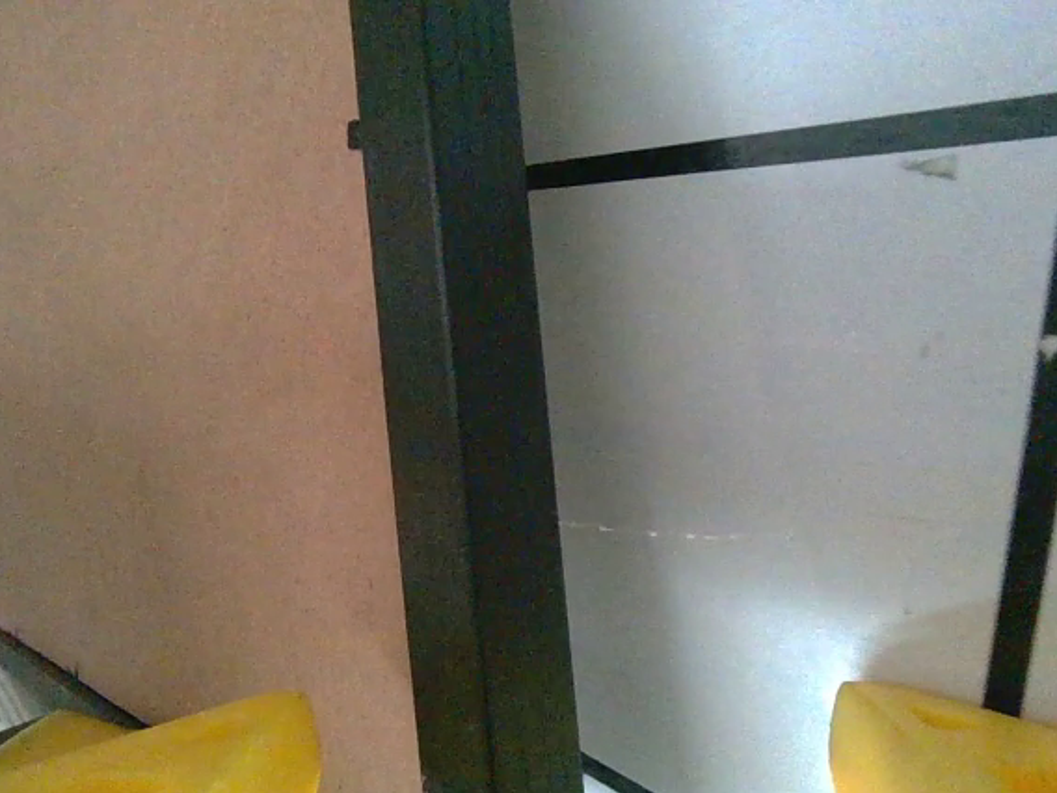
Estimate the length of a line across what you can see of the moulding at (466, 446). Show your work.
Actual size ≈ 2.0 cm
Endpoints: (391, 454), (548, 439)
Size in the image = √((548 − 391)² + (454 − 439)²) = 158 px
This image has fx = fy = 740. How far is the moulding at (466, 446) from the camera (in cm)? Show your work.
Distance from the camera = focal length × actual size ÷ size in the image = 740 × 2.0 ÷ 158 = 9.4 cm
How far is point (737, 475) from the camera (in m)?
0.10
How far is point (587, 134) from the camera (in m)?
0.11
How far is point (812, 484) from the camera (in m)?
0.09
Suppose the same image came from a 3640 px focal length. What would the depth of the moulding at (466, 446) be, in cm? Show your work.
Distance from the camera = focal length × actual size ÷ size in the image = 3640 × 2.0 ÷ 158 = 46.1 cm
